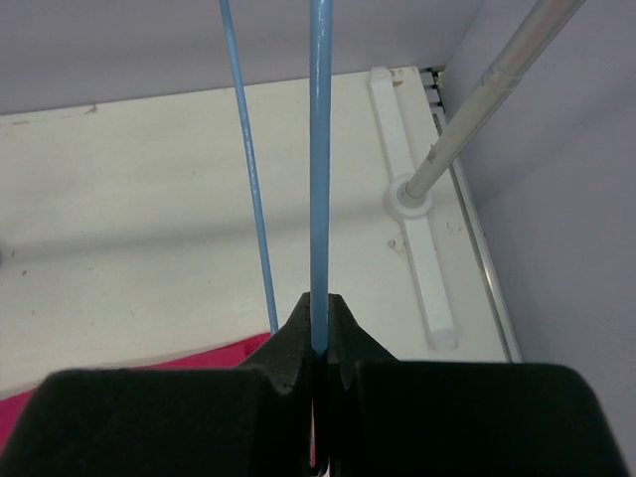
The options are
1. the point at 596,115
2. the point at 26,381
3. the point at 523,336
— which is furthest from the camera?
the point at 523,336

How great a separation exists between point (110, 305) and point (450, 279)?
39.9 cm

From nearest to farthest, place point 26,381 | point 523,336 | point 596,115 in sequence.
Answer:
point 596,115, point 26,381, point 523,336

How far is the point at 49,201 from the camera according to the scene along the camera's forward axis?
1.502 ft

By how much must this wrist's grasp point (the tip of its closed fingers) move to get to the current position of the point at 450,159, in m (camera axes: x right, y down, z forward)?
(0.123, -0.101, 0.220)

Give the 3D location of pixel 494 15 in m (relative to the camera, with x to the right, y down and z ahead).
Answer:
(0.204, -0.269, 0.461)

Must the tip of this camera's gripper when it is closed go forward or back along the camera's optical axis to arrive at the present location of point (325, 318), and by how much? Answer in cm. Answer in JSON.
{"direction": "back", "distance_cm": 4.6}

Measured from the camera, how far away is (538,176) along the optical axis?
17.12 inches

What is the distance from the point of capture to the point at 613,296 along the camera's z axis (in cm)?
36.6

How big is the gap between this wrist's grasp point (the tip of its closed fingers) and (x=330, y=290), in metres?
0.323

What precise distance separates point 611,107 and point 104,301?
1.771 feet

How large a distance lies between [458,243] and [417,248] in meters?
0.062

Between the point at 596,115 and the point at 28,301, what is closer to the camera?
the point at 596,115

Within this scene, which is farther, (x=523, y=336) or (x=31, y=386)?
(x=523, y=336)

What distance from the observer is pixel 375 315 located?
0.463 m

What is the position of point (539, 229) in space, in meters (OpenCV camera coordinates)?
(0.249, -0.014, 0.447)

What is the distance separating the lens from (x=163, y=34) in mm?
424

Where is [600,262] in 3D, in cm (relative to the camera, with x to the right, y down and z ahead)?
(26.8, 2.1, 37.3)

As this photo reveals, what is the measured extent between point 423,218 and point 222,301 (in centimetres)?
26.0

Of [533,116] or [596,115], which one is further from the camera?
[533,116]

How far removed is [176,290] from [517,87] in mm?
455

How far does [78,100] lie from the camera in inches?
19.17

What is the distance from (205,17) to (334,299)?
404 mm

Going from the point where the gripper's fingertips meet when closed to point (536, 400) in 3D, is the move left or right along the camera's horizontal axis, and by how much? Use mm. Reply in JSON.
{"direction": "right", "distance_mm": 20}

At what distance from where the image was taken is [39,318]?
0.424m

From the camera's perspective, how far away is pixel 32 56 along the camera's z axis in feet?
1.363

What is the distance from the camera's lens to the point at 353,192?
1.637 feet
